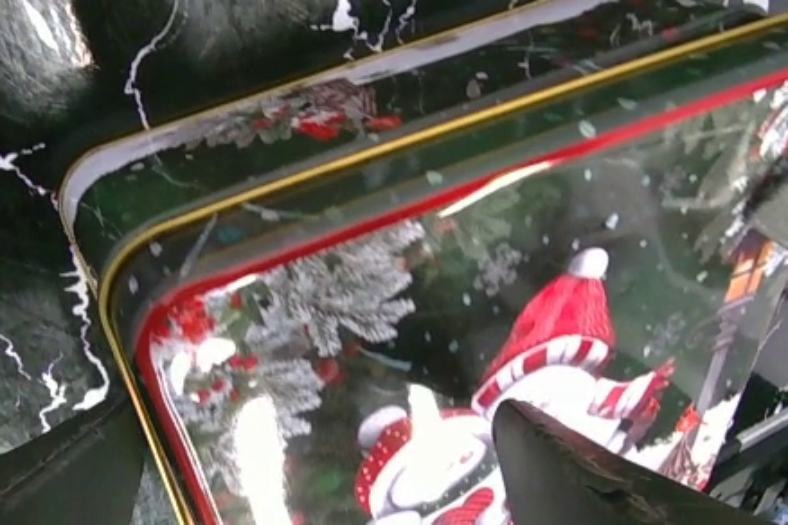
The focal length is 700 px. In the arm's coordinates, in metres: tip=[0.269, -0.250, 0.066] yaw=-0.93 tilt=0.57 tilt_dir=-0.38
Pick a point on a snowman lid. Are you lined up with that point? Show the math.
Snowman lid: at (385, 461)
Going straight down, the gripper lands at: (321, 413)
Gap right in the image ≈ 0.010 m
Gap up in the image ≈ -0.010 m
Image right, in the arm's axes = (cos(yaw), sin(yaw)) = (cos(-0.93), sin(-0.93)) = (0.598, -0.802)
Image up, in the arm's axes = (-sin(yaw), cos(yaw)) = (0.802, 0.598)
Move = gap right * image right + gap up * image up = 0.010 * (0.598, -0.802) + (-0.010) * (0.802, 0.598) = (-0.002, -0.014) m
Goal = tip + move = (0.269, -0.250) + (-0.002, -0.014) = (0.267, -0.264) m
Distance to move = sqrt((-0.002)^2 + (-0.014)^2) = 0.014 m
Lined up (within 0.02 m)? 0.014 < 0.02, so yes
